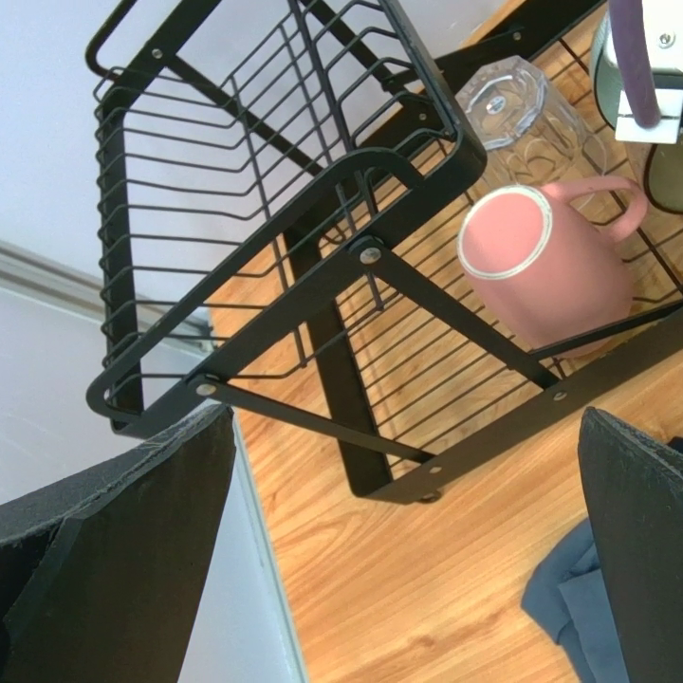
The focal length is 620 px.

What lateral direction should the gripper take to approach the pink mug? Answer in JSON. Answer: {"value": "right"}
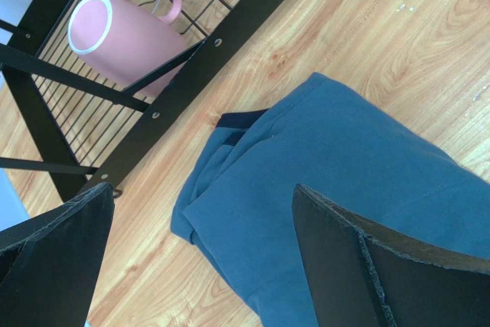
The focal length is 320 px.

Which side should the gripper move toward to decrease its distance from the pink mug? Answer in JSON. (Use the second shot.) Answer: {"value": "left"}
